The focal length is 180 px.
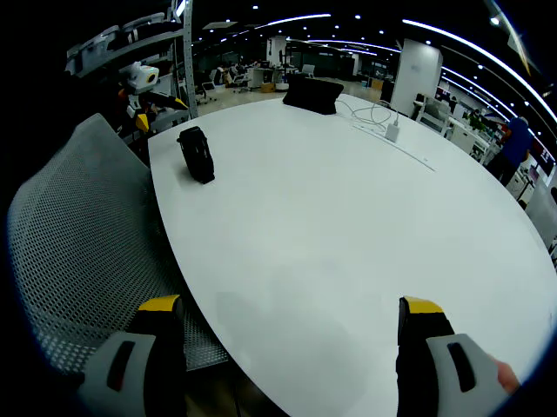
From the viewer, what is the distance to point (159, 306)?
78mm

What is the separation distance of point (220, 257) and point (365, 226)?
0.662 ft

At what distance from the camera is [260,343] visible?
0.481ft

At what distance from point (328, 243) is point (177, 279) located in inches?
7.85

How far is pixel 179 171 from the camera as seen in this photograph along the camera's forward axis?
0.336 metres

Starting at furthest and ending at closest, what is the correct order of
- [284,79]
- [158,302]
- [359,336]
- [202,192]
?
[284,79]
[202,192]
[359,336]
[158,302]

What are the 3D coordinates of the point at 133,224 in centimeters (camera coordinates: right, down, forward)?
(-21.3, 1.4, 19.6)

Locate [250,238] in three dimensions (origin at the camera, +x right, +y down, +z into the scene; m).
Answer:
(-0.044, 0.031, 0.232)

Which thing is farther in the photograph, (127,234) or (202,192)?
(202,192)

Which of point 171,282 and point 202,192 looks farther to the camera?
point 202,192

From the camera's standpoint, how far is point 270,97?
361.4cm

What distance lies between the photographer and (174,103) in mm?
338

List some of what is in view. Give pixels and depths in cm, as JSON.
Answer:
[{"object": "tape measure", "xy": [197, 154], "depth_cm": 28.2}]

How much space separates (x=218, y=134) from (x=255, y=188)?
0.910 feet

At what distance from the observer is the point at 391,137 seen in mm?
463

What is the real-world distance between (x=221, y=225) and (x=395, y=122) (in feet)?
1.773

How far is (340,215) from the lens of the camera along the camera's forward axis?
0.262 metres

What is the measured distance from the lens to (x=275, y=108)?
628 millimetres
